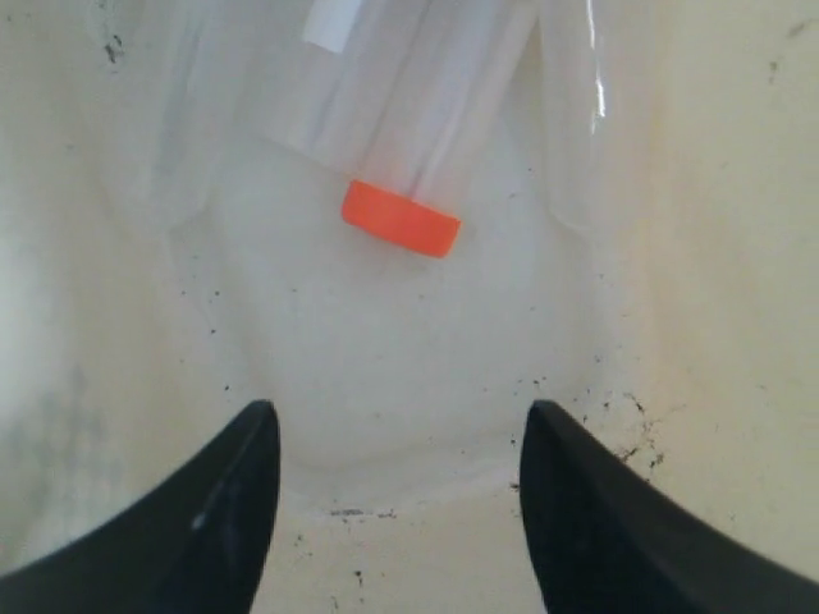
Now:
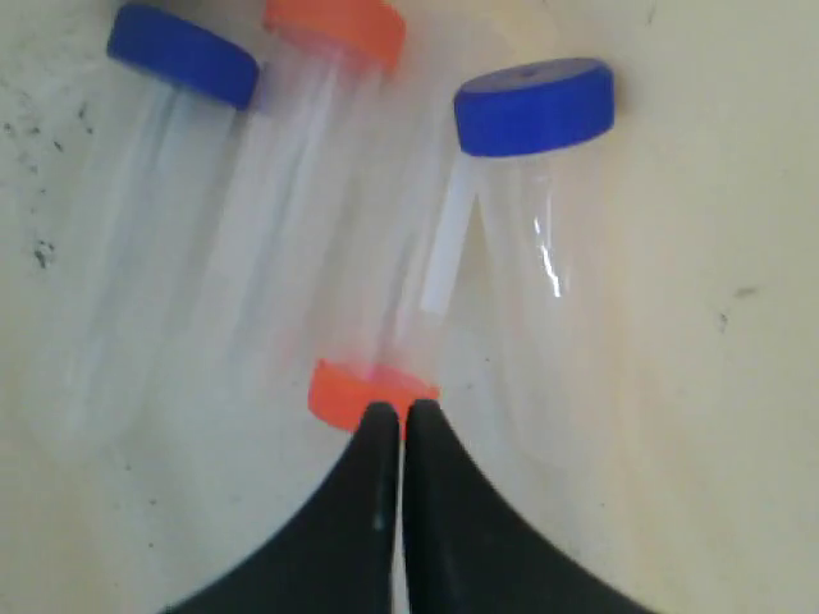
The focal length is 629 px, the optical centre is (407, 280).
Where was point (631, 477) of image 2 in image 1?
[657, 289]
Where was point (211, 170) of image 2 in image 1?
out of view
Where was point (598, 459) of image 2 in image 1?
[628, 272]
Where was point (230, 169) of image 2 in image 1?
out of view
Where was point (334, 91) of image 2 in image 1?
out of view
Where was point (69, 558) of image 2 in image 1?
[145, 334]
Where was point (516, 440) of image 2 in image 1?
[552, 252]
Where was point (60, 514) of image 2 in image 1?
[137, 294]
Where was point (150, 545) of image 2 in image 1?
[216, 331]
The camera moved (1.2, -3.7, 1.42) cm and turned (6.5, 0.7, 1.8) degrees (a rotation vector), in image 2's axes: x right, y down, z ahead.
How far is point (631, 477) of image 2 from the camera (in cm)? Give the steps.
Match in image 1: (657, 289)
Lens distortion: small
Without the rotation = (657, 289) rotated by (-6.5, -0.7, -1.8) degrees = (651, 353)
Disparity in y = 353 − 477 = -124 px
Pixels from centre = 353 − 280 = 73 px
Depth = (focal length × move down − pixels from centre × move ahead) / disparity = (629 × (-3.7) − 73 × 1.42) / (-124) = (-2327.3 − 103.66) / (-124) = -2430.96 / (-124) = 19.6 cm
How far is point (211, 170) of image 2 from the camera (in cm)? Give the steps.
Match in image 1: out of view, so can't triangulate
Depth ≈ 17.3 cm
